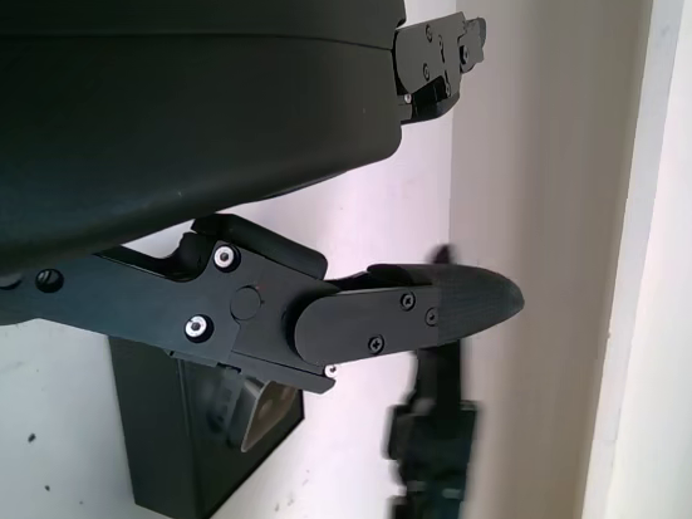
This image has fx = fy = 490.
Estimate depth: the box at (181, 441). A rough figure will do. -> 17 cm.
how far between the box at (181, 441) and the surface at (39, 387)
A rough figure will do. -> 5 cm.
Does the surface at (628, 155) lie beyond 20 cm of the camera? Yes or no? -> Yes.
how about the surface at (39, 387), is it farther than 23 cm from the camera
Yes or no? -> No.
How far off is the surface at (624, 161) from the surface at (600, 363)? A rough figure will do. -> 22 cm.
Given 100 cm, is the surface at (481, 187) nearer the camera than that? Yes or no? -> Yes.
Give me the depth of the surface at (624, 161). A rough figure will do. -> 47 cm.
